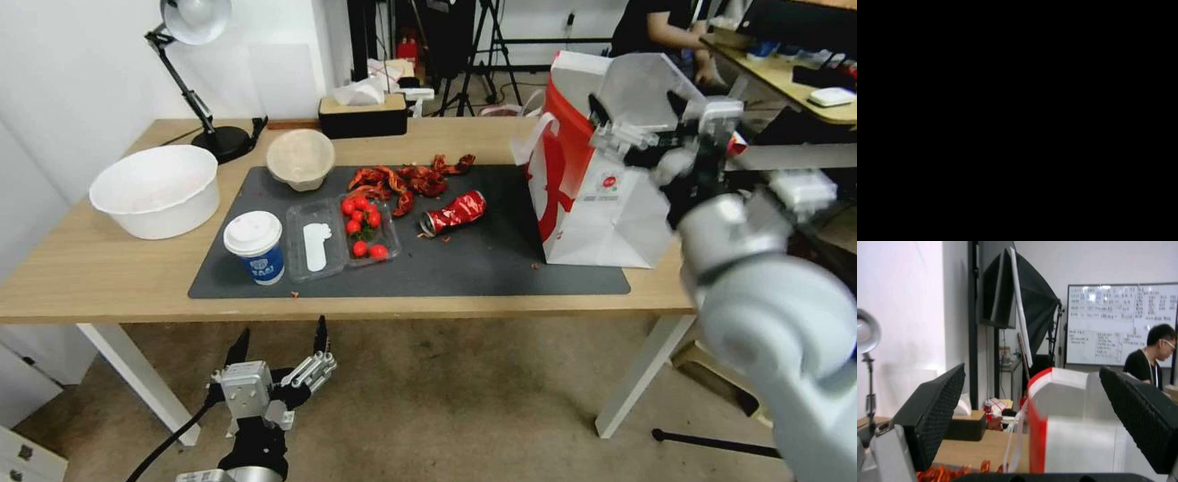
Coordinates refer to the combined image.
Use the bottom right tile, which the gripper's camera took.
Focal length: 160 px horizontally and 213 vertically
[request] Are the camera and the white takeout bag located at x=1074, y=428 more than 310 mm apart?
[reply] No
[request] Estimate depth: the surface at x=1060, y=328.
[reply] Around 258.9 cm
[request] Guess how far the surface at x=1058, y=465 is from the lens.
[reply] Around 19.5 cm
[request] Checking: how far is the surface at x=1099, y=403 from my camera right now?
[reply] Around 43.0 cm
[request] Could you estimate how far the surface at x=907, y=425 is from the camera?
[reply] Around 6.7 cm
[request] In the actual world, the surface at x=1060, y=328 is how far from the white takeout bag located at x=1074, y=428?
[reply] Around 251.9 cm
